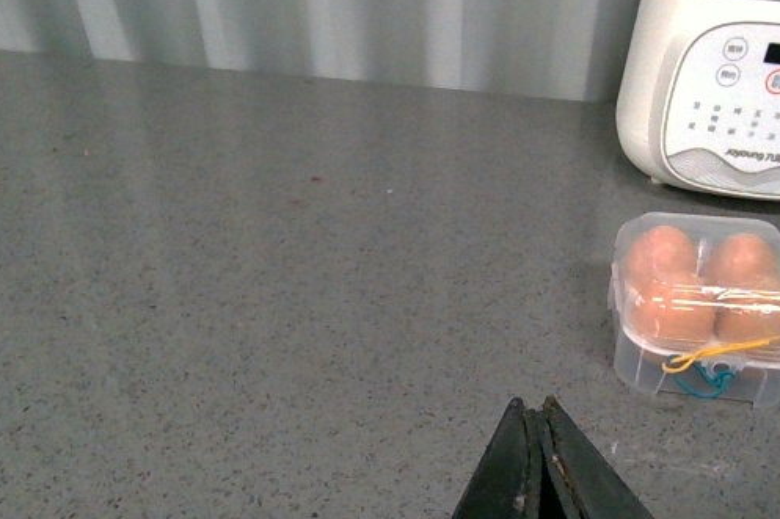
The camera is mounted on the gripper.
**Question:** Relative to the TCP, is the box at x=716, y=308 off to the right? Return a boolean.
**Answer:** true

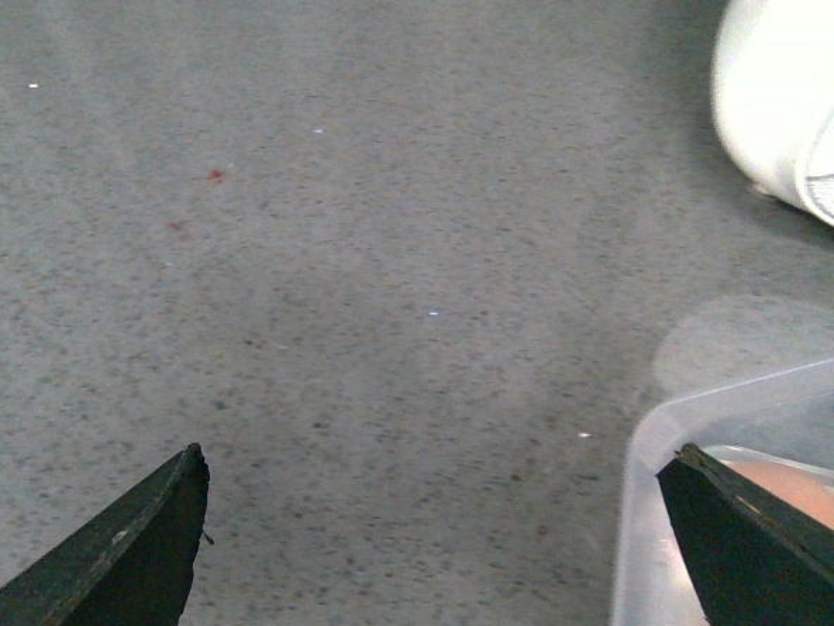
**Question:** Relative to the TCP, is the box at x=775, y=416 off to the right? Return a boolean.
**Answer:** true

